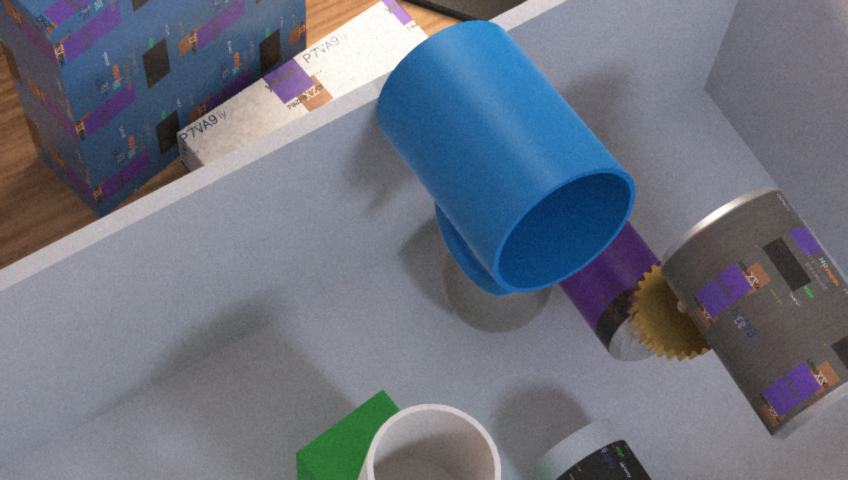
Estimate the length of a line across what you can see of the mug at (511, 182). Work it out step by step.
Actual size ≈ 13.7 cm
Opposite edges: (404, 57), (583, 267)
Size in pixels = √((583 - 404)² + (267 - 57)²) = 276 px
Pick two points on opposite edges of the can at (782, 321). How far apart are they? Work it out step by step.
Actual size ≈ 11.3 cm
Opposite edges: (710, 214), (841, 407)
Size in pixels = √((841 - 710)² + (407 - 214)²) = 233 px
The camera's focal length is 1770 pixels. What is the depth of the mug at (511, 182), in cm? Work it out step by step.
Depth = focal length × actual size / size in pixels = 1770 × 13.7 / 276 = 87.9 cm
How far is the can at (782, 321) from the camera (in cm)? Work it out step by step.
Depth = focal length × actual size / size in pixels = 1770 × 11.3 / 233 = 85.8 cm
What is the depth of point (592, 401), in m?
1.056
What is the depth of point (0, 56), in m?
1.136
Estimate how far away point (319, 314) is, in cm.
107.0
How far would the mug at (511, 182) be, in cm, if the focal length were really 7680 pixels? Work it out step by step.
Depth = focal length × actual size / size in pixels = 7680 × 13.7 / 276 = 381.2 cm
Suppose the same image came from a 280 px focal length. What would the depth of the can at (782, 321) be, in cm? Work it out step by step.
Depth = focal length × actual size / size in pixels = 280 × 11.3 / 233 = 13.6 cm
